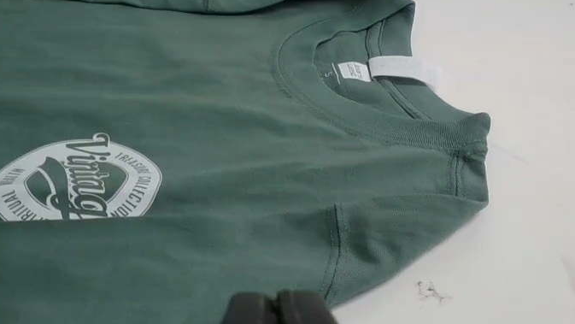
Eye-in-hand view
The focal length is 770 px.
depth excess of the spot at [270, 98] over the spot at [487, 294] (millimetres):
99
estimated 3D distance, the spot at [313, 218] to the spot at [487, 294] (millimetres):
80
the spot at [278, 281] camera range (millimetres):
317
